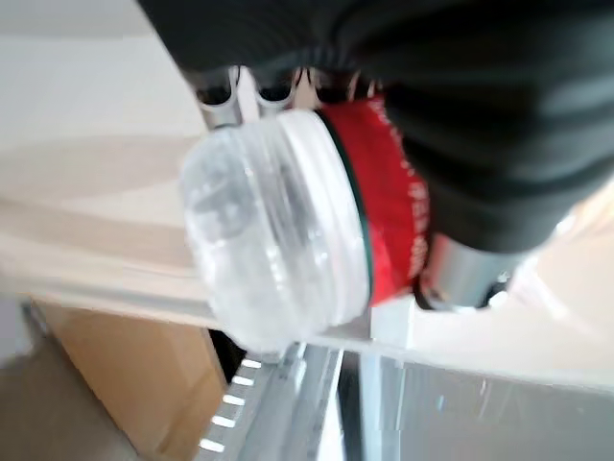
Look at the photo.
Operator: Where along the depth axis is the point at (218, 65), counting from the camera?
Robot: approx. 3.1 inches
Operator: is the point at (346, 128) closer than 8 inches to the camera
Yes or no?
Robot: yes
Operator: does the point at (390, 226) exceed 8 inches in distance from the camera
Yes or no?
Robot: no
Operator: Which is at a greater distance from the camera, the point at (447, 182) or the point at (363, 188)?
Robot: the point at (363, 188)
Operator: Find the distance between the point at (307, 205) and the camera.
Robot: approx. 3.1 inches
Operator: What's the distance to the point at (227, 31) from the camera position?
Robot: approx. 2.6 inches
